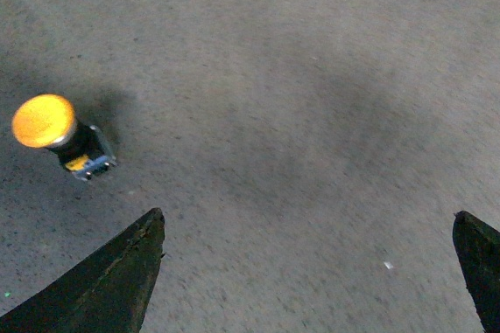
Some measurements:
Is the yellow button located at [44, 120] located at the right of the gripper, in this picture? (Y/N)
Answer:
N.
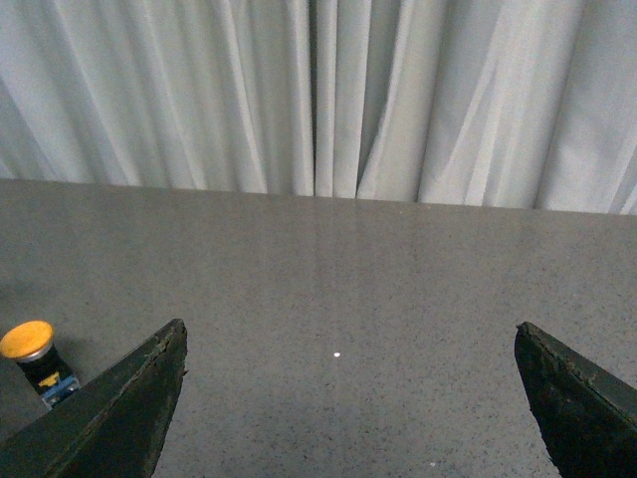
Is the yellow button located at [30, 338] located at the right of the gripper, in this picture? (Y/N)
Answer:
N.
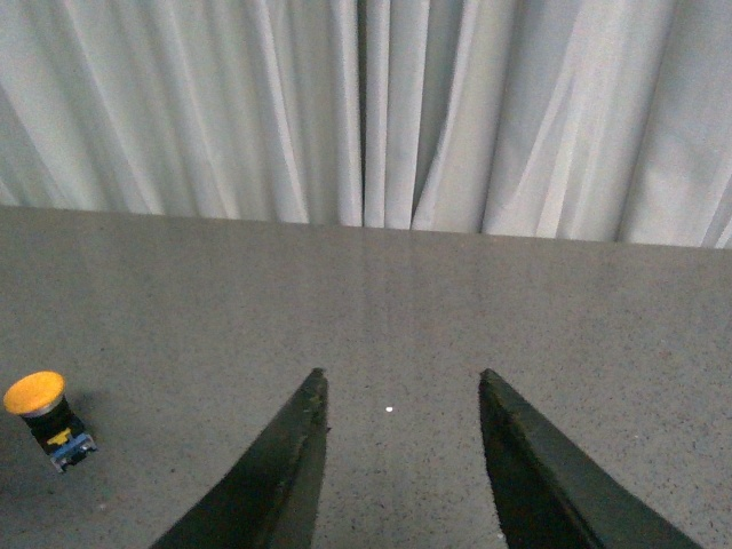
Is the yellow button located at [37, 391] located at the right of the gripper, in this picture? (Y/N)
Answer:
N.
